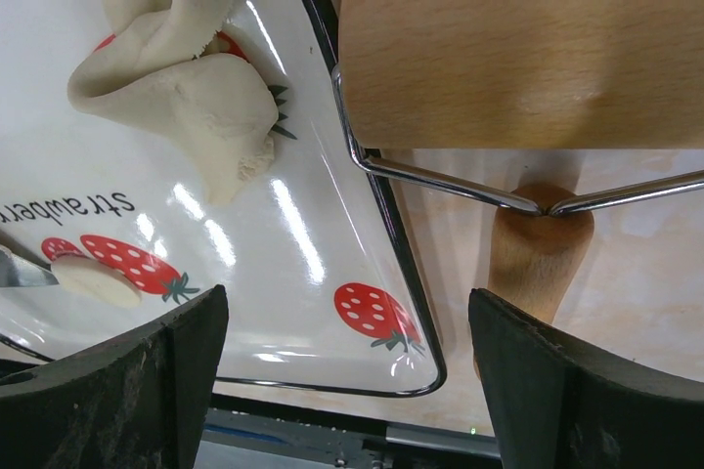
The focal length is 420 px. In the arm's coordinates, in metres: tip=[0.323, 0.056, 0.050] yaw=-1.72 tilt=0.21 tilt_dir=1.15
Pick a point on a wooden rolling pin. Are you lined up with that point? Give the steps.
Wooden rolling pin: at (475, 73)
Spot straight below the gripper: (365, 230)
Error right in the picture: about 0.026 m
Error up in the picture: about 0.087 m
Picture right, in the arm's axes = (cos(yaw), sin(yaw)) = (cos(-1.72), sin(-1.72)) = (-0.149, -0.989)
Picture up, in the arm's axes = (-sin(yaw), cos(yaw)) = (0.989, -0.149)
Move = error right * picture right + error up * picture up = 0.026 * (-0.149, -0.989) + 0.087 * (0.989, -0.149) = (0.082, -0.039) m
New position = tip + move = (0.323, 0.056) + (0.082, -0.039) = (0.405, 0.017) m
Distance to move = sqrt(0.082^2 + (-0.039)^2) = 0.091 m
Lined up (within 0.02 m)? 0.091 >= 0.02, so no
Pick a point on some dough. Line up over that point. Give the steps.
Dough: at (89, 278)
Spot straight below the gripper: (365, 230)
Error right in the picture: about -0.159 m
Error up in the picture: about -0.071 m
Picture right, in the arm's axes = (cos(yaw), sin(yaw)) = (cos(-1.72), sin(-1.72)) = (-0.149, -0.989)
Picture up, in the arm's axes = (-sin(yaw), cos(yaw)) = (0.989, -0.149)
Move = error right * picture right + error up * picture up = -0.159 * (-0.149, -0.989) + (-0.071) * (0.989, -0.149) = (-0.047, 0.168) m
New position = tip + move = (0.323, 0.056) + (-0.047, 0.168) = (0.276, 0.224) m
Distance to move = sqrt((-0.047)^2 + 0.168^2) = 0.174 m
Lined up to begin with (within 0.02 m)? 0.174 >= 0.02, so no
